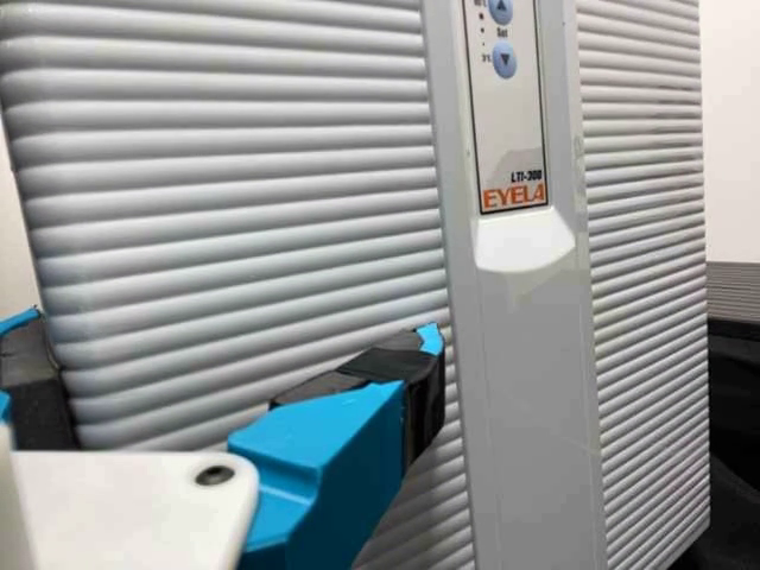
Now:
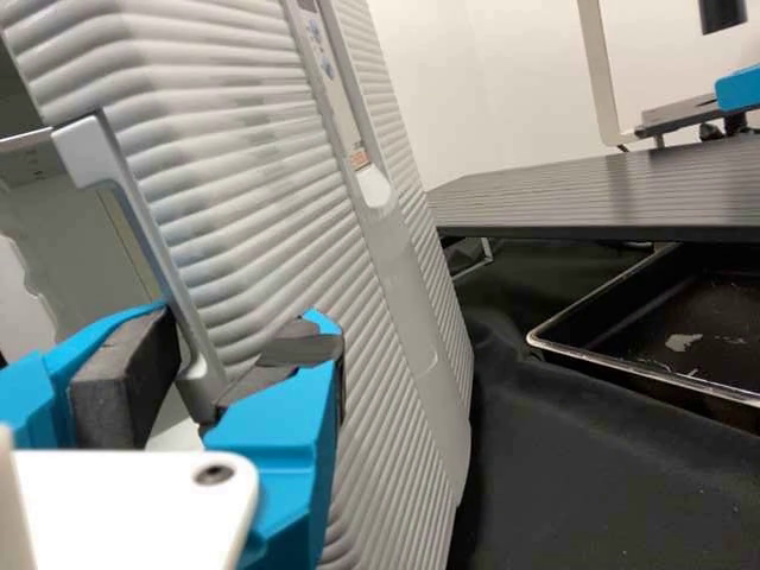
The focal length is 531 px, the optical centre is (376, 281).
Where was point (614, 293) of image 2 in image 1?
out of view
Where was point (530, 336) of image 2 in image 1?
out of view
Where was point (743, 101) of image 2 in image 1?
out of view
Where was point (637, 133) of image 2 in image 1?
out of view
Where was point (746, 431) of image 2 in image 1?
out of view
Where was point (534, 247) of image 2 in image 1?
hidden
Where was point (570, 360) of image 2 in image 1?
out of view
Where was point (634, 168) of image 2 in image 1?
out of view
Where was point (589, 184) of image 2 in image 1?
out of view
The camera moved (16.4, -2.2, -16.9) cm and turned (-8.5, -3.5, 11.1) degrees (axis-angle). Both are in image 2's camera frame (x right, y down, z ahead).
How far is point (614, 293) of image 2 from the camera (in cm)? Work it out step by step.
Same point in image 1: out of view, so can't triangulate
Depth ~ 55.0 cm
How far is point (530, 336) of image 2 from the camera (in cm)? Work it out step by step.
Same point in image 1: out of view, so can't triangulate
Depth ~ 50.9 cm
